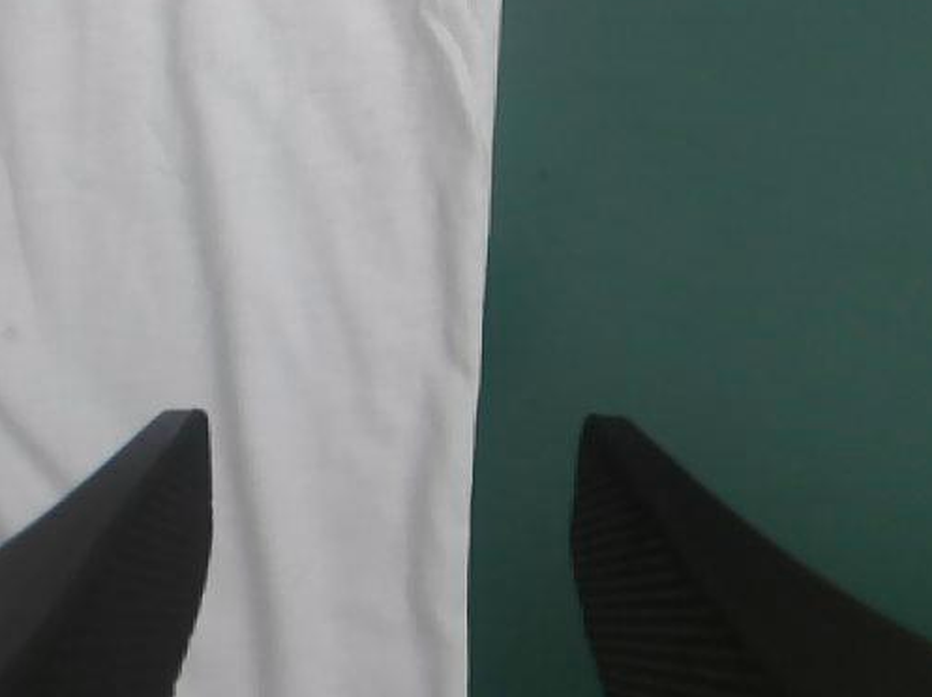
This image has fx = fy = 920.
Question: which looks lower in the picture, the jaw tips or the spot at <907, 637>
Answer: the spot at <907, 637>

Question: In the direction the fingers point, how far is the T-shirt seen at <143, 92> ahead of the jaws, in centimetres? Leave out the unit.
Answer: 17.2

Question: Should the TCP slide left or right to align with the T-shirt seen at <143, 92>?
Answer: left

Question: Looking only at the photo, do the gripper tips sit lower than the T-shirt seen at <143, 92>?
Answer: yes

